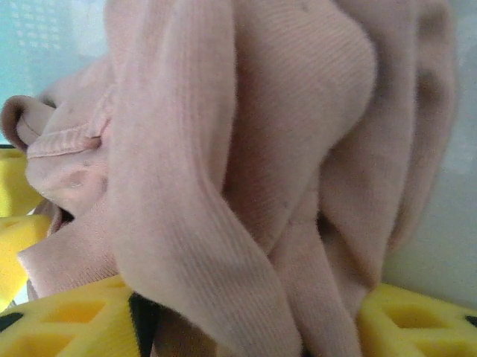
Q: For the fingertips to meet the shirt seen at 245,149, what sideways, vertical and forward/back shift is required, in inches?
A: 0.0in to the right, then 2.0in up, then 0.4in back
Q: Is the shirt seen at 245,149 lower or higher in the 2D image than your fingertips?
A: higher
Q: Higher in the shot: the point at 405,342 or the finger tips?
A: the finger tips
